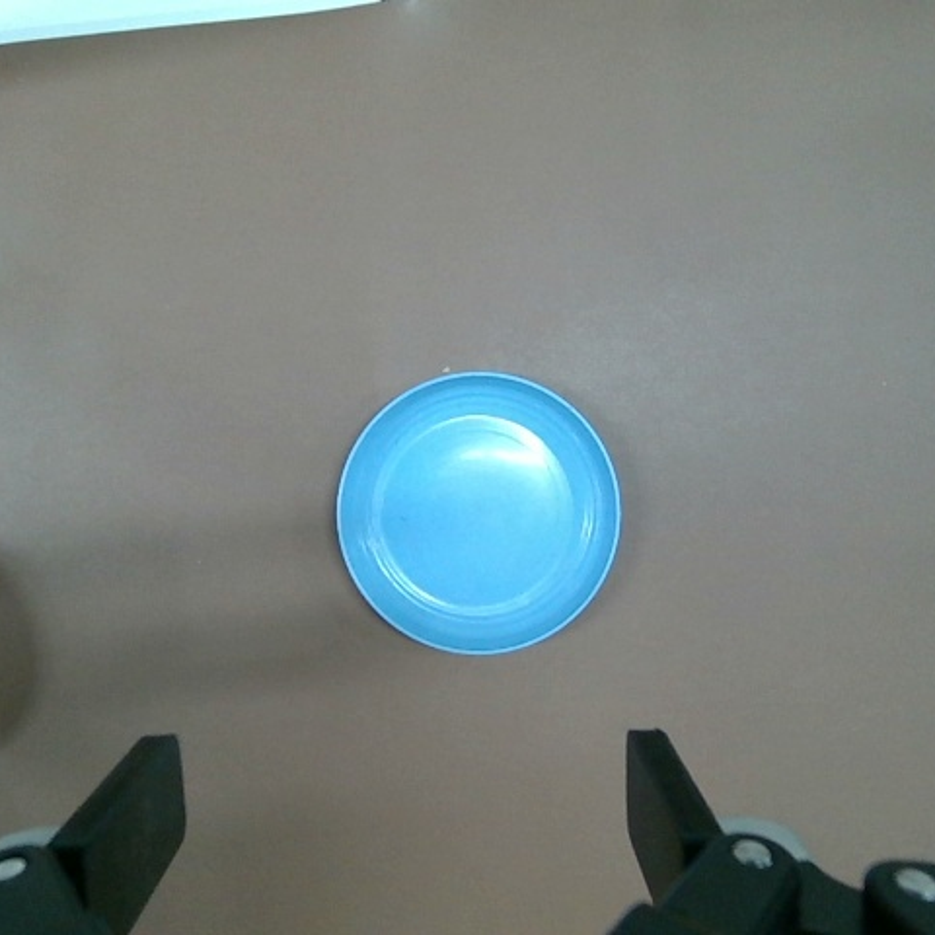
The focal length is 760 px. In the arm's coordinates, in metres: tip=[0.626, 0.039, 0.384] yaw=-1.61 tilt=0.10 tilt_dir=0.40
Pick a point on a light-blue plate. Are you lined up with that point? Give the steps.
Light-blue plate: pixel (478, 495)
Going straight down, the gripper lands at: (458, 542)
Offset right in the picture ≈ 0.015 m
Offset up in the picture ≈ 0.033 m
Picture right, in the arm's axes = (cos(yaw), sin(yaw)) = (cos(-1.61), sin(-1.61)) = (-0.039, -0.999)
Picture up, in the arm's axes = (-sin(yaw), cos(yaw)) = (0.999, -0.039)
Move = offset right × picture right + offset up × picture up = 0.015 × (-0.039, -0.999) + 0.033 × (0.999, -0.039) = (0.032, -0.016) m
New position = tip + move = (0.626, 0.039) + (0.032, -0.016) = (0.658, 0.023) m
Distance to move = √(0.032² + (-0.016)²) = 0.036 m
Lined up (within 0.02 m)? 0.036 ≥ 0.02, so no
